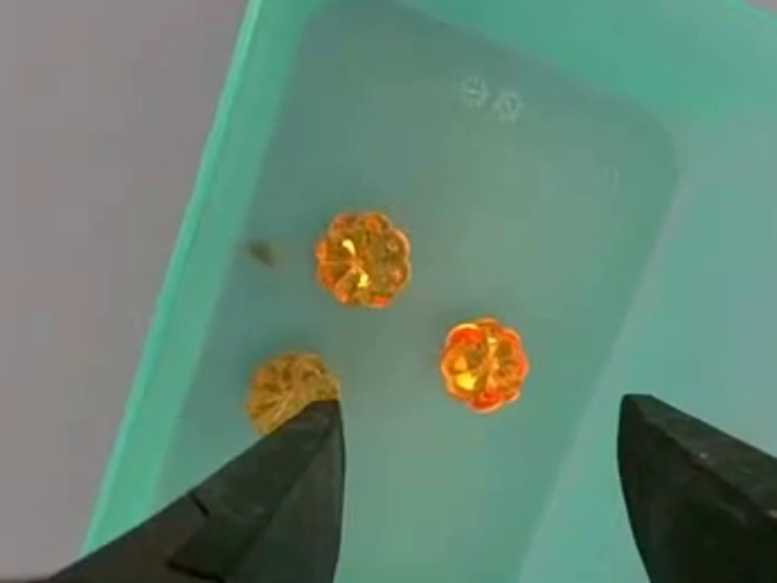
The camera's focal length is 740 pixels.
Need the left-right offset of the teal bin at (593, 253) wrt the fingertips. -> 3.9 cm to the right
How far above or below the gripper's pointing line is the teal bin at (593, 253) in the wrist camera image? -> 0.4 cm up
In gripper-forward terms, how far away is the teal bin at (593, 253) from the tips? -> 9.6 cm
